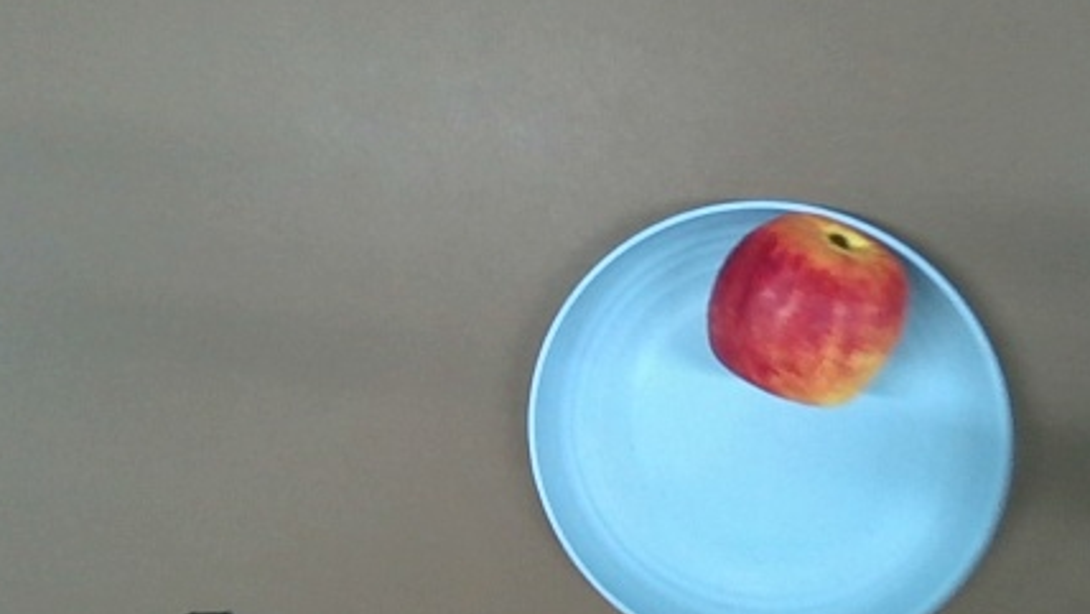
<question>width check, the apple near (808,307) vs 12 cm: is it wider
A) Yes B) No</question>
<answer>B</answer>
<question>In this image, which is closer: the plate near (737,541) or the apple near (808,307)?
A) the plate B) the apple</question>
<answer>B</answer>
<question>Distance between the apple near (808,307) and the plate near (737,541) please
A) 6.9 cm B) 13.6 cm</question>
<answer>B</answer>
